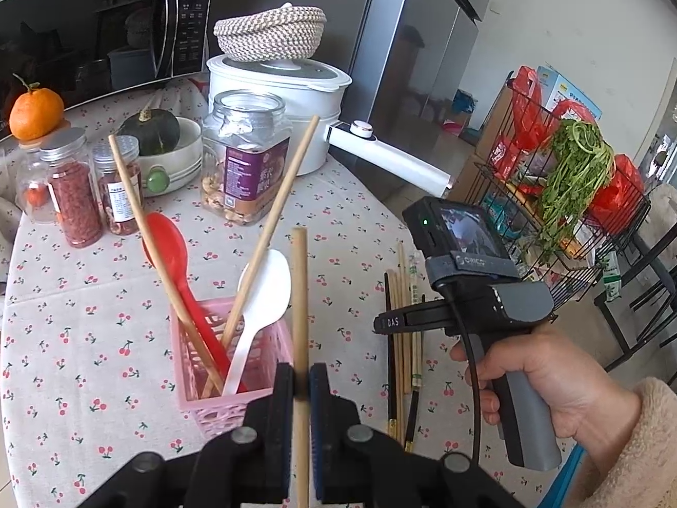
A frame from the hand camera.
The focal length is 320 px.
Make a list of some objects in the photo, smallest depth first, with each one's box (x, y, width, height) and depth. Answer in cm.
- red plastic spoon: [146, 212, 85, 166], 18.4 cm
- pink plastic basket: [170, 298, 122, 141], 19.3 cm
- white plastic spoon: [222, 249, 69, 147], 20.4 cm
- clear plastic jar: [40, 128, 63, 120], 24.5 cm
- clear plastic jar: [201, 90, 91, 135], 32.2 cm
- woven basket: [214, 4, 113, 58], 32.8 cm
- clear plastic jar: [92, 135, 50, 101], 34.2 cm
- white electric pot: [208, 55, 242, 141], 36.1 cm
- green pumpkin: [118, 109, 63, 48], 36.6 cm
- white bowl: [138, 118, 65, 79], 38.4 cm

